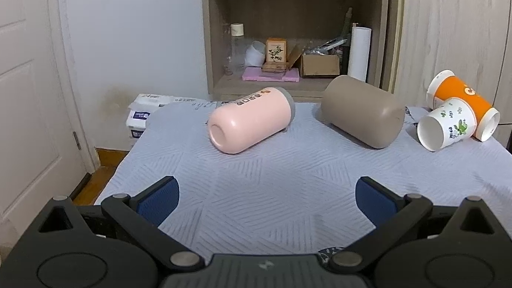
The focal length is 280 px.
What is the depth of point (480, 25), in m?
0.555
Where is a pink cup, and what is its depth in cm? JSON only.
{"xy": [252, 120], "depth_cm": 33.1}
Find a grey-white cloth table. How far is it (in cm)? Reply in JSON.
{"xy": [279, 193], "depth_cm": 27.8}
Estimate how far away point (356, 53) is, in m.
0.762
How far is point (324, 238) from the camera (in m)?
0.224
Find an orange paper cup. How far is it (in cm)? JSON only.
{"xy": [460, 90], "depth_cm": 38.7}
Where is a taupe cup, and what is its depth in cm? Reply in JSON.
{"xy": [363, 116], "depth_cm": 33.7}
